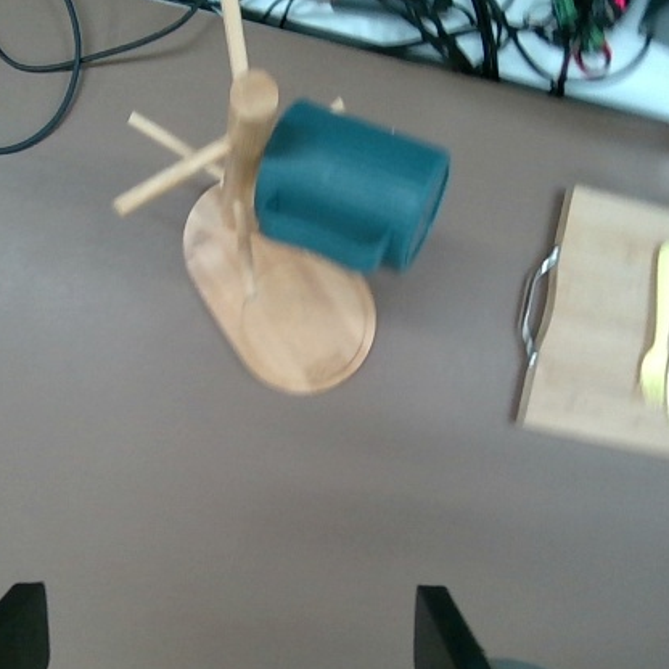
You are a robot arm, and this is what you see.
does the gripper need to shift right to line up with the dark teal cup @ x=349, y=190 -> yes
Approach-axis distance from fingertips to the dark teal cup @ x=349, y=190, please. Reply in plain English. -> The approach depth from the fingertips to the dark teal cup @ x=349, y=190 is about 18.5 cm.
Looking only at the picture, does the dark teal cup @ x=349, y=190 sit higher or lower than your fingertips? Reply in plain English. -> The dark teal cup @ x=349, y=190 is higher in the picture.
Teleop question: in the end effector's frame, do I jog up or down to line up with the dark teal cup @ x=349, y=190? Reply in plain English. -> For pointing at the dark teal cup @ x=349, y=190, the required vertical shift in the end effector's frame is up.
